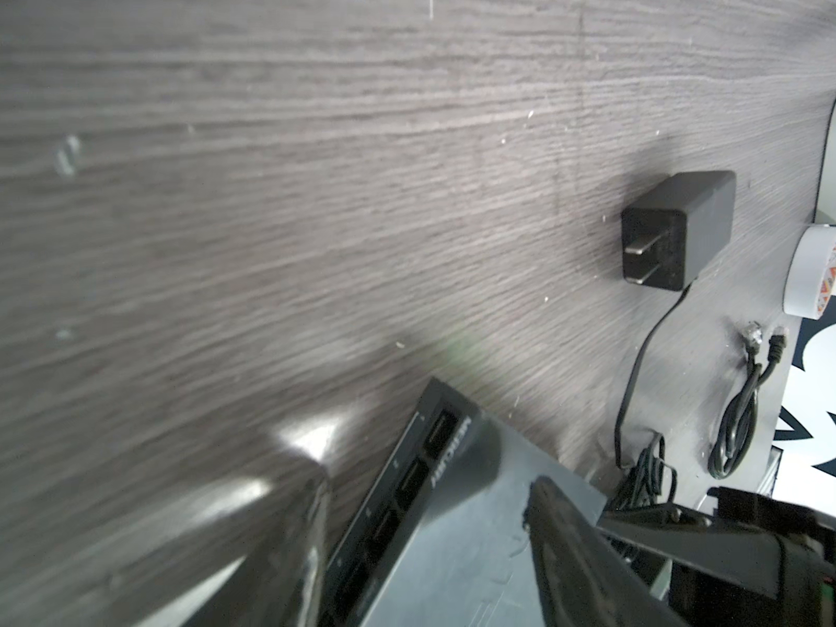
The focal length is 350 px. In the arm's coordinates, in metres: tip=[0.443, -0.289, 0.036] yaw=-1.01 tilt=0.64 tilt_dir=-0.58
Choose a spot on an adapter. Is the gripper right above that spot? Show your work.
Adapter: pixel (676, 223)
Going straight down, the gripper lands at: (422, 503)
Gap right in the image ≈ 0.119 m
Gap up in the image ≈ 0.068 m
Image right, in the arm's axes = (cos(yaw), sin(yaw)) = (cos(-1.01), sin(-1.01)) = (0.532, -0.847)
Image up, in the arm's axes = (-sin(yaw), cos(yaw)) = (0.847, 0.532)
Move = gap right * image right + gap up * image up = 0.119 * (0.532, -0.847) + 0.068 * (0.847, 0.532) = (0.121, -0.065) m
New position = tip + move = (0.443, -0.289) + (0.121, -0.065) = (0.564, -0.354) m
Length of the move = sqrt(0.121^2 + (-0.065)^2) = 0.137 m
Lined up (within 0.02 m)? 0.137 >= 0.02, so no
